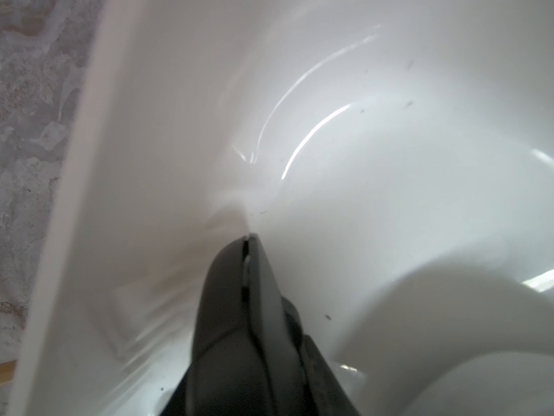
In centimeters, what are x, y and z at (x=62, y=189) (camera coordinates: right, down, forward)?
(-12.0, -1.0, 12.0)

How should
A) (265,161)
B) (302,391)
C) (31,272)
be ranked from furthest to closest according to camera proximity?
(31,272), (265,161), (302,391)

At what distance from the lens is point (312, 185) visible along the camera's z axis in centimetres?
8.2

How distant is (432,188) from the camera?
0.071 metres

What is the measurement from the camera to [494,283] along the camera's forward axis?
7.3cm

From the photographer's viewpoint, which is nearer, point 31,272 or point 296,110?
point 296,110

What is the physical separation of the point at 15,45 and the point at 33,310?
0.516 ft

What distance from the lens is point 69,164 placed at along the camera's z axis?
117mm

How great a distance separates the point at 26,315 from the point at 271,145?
0.216 metres

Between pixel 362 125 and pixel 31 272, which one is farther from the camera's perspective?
pixel 31 272

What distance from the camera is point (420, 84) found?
0.066 meters

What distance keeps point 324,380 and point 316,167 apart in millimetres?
60

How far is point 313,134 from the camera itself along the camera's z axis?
0.076 metres

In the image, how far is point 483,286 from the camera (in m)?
0.074

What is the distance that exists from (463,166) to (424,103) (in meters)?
0.019

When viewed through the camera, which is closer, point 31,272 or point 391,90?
point 391,90

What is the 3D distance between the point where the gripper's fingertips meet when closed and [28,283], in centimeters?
17.3

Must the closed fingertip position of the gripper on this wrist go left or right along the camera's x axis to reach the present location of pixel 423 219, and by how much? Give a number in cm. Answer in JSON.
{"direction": "right", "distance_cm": 5.2}

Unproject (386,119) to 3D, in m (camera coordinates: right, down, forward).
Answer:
(0.030, -0.023, 0.070)

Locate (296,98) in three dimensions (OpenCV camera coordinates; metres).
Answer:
(0.006, -0.032, 0.074)

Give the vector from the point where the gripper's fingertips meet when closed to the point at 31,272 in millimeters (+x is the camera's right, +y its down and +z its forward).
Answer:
(-159, -12, 49)

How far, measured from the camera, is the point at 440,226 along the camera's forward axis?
2.87 inches

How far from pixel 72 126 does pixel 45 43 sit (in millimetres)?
39

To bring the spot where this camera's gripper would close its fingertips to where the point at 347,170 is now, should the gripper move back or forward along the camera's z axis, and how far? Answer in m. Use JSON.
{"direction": "back", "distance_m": 0.017}

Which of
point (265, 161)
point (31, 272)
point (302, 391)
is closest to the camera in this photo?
point (302, 391)

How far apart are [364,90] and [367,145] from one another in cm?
1.4

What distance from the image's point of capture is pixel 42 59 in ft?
0.361
